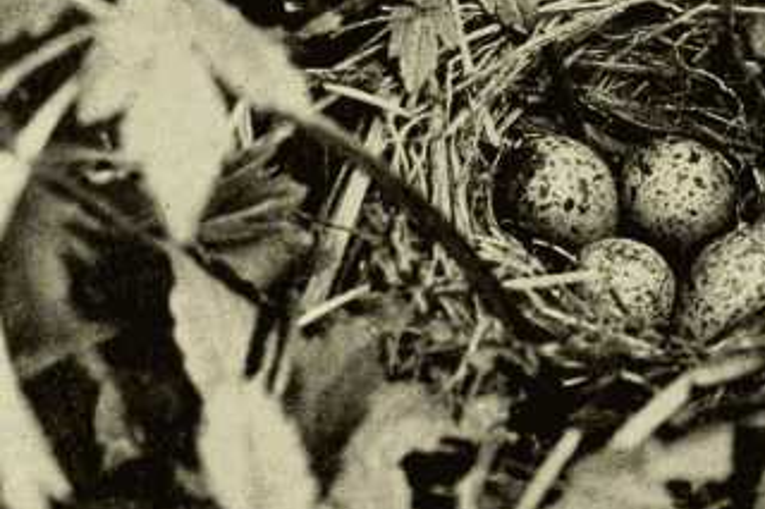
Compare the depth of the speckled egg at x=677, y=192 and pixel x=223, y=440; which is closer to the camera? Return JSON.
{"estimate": "pixel x=223, y=440"}
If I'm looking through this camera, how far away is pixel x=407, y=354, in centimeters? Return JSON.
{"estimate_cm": 28.3}
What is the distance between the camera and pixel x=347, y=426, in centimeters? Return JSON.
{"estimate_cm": 25.7}
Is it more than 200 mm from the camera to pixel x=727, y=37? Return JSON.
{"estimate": true}
